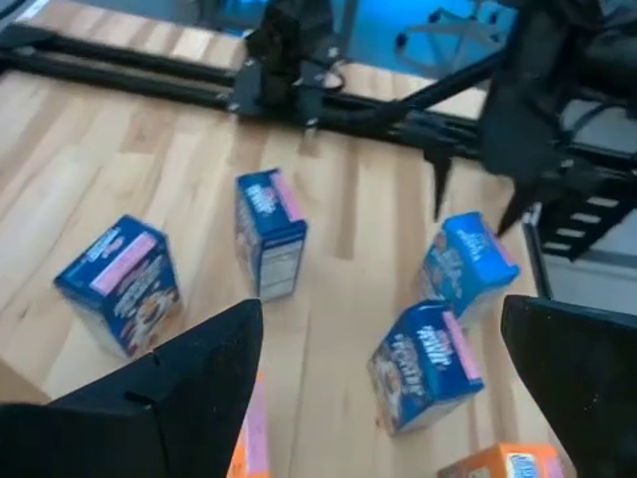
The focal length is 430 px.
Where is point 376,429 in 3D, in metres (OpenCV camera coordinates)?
(0.055, 0.180, 0.401)

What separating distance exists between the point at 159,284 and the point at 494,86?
13.43 inches

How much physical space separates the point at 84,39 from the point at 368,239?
0.51 m

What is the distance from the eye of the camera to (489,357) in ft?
1.51

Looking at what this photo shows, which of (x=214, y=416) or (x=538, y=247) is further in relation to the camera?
(x=538, y=247)

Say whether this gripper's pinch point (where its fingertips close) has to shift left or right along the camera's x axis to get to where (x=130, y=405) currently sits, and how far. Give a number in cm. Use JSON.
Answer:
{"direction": "left", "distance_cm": 4.2}

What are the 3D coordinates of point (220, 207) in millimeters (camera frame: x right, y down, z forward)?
(-117, -38, 530)

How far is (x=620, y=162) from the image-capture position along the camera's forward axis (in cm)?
67.9

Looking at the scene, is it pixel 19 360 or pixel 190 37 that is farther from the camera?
pixel 190 37

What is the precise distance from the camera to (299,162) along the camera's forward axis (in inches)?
23.41

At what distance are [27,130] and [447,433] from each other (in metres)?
0.61

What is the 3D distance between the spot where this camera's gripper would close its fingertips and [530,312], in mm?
35

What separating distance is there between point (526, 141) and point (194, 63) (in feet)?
1.67

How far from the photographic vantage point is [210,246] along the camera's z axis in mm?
495

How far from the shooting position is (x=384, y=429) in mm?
402

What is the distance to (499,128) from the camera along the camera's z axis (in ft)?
1.22

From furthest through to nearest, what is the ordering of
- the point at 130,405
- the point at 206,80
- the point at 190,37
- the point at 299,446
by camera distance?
the point at 190,37 → the point at 206,80 → the point at 299,446 → the point at 130,405

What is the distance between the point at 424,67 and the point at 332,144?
234.6 cm

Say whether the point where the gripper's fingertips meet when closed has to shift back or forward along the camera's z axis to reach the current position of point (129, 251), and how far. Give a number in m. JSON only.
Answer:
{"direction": "forward", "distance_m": 0.220}

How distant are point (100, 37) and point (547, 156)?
0.68m

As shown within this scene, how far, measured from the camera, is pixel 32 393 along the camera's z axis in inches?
12.31

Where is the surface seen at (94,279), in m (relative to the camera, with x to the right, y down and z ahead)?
(-0.158, 0.029, 0.312)

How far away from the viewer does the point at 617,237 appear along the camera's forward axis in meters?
2.06

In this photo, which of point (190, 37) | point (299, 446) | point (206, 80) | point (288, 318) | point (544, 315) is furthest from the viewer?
point (190, 37)

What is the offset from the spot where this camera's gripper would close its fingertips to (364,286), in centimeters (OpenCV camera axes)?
(3.7, 3.4, 38.4)

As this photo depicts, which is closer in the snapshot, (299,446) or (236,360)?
(236,360)

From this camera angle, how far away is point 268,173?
399mm
